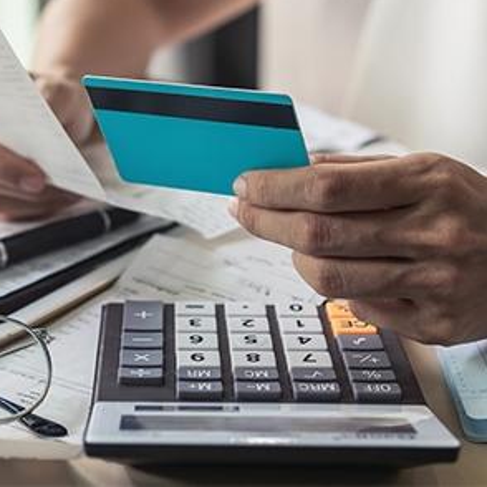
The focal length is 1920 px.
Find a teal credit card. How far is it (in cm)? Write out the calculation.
Position in the image: (194, 131)
Opposite edges: (96, 121), (303, 144)
Apparent size = √((303 − 96)² + (144 − 121)²) = 208 px
Physical size ≈ 8.4 cm
Depth = focal length × physical size / apparent size = 1920 × 8.4 / 208 = 77.5 cm
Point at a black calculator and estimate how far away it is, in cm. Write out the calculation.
Position in the image: (257, 390)
Opposite edges: (98, 373), (456, 439)
Apparent size = √((456 − 98)² + (439 − 373)²) = 364 px
Physical size ≈ 14.1 cm
Depth = focal length × physical size / apparent size = 1920 × 14.1 / 364 = 74.4 cm
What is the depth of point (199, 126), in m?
0.766
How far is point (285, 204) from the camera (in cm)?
76.3
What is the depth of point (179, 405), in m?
0.730
